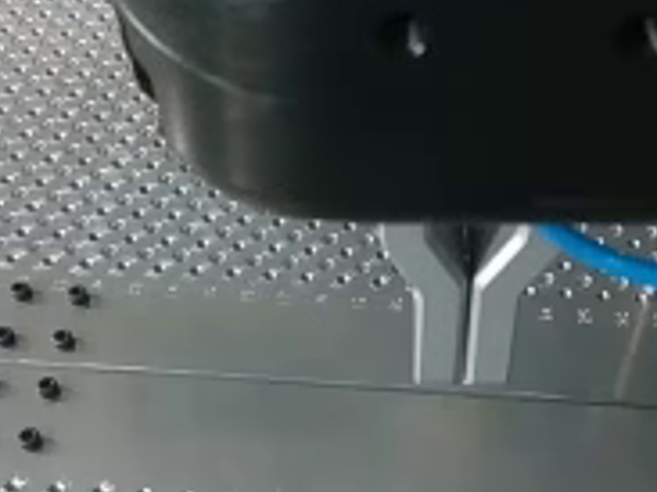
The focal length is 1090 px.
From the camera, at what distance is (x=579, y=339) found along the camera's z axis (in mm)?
556

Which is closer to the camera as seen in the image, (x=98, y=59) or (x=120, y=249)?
(x=120, y=249)

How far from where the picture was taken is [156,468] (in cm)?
50.7

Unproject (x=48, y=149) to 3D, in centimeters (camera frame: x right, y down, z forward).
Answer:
(-16.6, -5.7, 66.2)

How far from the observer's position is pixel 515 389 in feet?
1.755

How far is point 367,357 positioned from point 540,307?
98 millimetres

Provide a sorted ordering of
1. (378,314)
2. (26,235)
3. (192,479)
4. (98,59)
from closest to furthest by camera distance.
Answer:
(192,479) < (378,314) < (26,235) < (98,59)

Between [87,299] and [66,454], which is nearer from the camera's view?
[66,454]

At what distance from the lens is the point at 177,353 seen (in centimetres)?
55.4

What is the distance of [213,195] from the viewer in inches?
25.22

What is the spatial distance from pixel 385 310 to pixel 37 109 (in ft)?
0.875

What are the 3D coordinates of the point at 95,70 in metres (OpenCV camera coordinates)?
(-0.149, -0.112, 0.715)

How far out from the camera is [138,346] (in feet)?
1.832

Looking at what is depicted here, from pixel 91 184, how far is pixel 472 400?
26.0 cm

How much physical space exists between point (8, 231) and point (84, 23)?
7.63 inches

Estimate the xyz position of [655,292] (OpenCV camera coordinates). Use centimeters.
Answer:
(17.5, 2.5, 57.7)

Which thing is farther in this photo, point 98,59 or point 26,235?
point 98,59

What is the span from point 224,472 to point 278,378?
0.191ft

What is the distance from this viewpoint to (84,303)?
1.897 ft

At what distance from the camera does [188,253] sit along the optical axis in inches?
23.75

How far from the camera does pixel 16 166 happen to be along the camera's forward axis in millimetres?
653

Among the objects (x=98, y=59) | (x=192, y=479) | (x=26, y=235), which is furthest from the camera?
(x=98, y=59)

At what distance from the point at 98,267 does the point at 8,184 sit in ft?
0.287
